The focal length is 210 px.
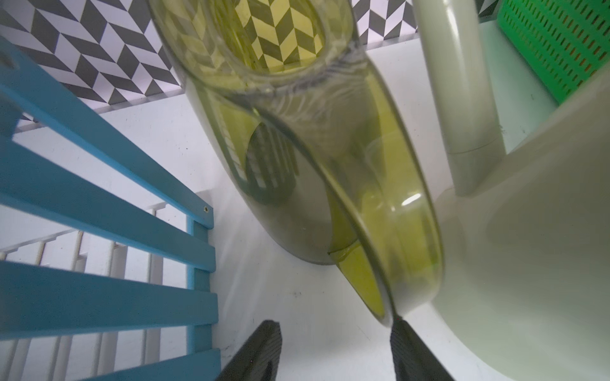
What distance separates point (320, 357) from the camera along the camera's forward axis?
0.510 ft

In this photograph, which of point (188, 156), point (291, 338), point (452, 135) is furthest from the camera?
point (188, 156)

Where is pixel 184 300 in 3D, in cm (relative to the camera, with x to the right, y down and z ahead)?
(-8.5, 6.0, 13.5)

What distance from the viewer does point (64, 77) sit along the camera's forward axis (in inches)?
10.07

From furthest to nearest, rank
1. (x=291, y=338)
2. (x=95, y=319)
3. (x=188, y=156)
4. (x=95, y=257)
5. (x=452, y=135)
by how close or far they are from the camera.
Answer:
(x=188, y=156)
(x=95, y=257)
(x=291, y=338)
(x=452, y=135)
(x=95, y=319)

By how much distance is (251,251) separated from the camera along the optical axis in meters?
0.189

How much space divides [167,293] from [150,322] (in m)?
0.018

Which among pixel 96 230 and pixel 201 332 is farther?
pixel 201 332

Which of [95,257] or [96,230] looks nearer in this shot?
[96,230]

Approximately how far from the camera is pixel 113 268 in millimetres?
187

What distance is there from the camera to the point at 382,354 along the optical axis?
154 millimetres

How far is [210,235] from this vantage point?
196 mm

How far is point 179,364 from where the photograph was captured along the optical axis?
0.382ft

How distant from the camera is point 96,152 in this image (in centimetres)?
10.3

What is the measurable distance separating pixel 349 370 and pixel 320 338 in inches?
1.07

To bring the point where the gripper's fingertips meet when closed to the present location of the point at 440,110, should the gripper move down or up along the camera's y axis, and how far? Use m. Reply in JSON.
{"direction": "up", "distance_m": 0.102}

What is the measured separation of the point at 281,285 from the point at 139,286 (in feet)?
0.316

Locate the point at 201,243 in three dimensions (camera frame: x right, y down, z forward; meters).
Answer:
(-0.093, 0.033, 0.172)

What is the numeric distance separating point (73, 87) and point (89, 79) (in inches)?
0.95

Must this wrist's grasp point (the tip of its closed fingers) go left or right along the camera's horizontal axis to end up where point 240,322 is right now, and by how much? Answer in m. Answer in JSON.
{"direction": "left", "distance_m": 0.061}

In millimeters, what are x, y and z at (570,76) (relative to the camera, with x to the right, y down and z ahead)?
(252, -116, 212)

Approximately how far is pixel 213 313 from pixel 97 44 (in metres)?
0.306

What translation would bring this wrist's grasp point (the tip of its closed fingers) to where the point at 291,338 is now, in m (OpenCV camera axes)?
(-0.020, 0.048, 0.066)

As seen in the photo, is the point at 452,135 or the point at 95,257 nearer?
the point at 452,135

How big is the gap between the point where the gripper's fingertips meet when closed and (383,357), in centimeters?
9.3

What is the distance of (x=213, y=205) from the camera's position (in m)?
0.208

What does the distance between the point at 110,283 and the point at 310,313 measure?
0.123 metres
